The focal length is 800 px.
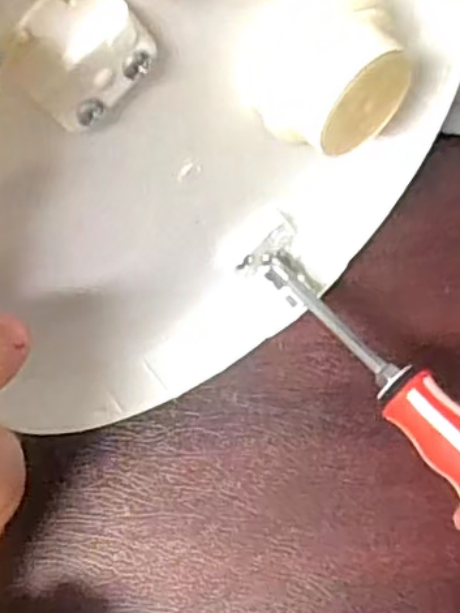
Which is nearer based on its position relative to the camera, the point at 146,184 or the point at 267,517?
the point at 146,184

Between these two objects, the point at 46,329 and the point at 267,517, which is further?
the point at 267,517

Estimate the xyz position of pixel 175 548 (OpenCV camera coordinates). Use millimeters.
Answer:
(-24, 105, 342)

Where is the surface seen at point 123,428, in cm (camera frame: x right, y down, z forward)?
(-4.8, 5.5, 35.8)

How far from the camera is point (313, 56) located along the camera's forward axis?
26.1 cm

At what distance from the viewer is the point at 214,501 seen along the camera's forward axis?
34.7 centimetres

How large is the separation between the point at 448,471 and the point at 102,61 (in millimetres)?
195

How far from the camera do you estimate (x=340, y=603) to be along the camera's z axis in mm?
333

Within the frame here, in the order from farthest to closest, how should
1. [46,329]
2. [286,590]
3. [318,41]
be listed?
[286,590] → [46,329] → [318,41]

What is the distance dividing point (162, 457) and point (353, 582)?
10.0cm

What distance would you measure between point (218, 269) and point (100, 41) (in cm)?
14.6

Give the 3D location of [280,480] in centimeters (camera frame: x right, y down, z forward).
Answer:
(2.3, 7.7, 34.9)

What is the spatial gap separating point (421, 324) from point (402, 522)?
0.09 metres

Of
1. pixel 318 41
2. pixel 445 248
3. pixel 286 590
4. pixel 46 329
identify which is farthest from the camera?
pixel 445 248

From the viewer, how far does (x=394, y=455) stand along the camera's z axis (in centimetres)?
35.0

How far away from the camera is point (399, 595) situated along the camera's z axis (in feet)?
1.09

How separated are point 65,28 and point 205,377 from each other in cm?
18.4

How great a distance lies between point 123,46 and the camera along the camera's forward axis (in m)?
0.21

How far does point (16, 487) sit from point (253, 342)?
13.3 cm

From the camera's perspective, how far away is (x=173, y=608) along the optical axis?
1.097ft

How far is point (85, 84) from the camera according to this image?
0.695 feet

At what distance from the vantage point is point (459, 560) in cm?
33.4
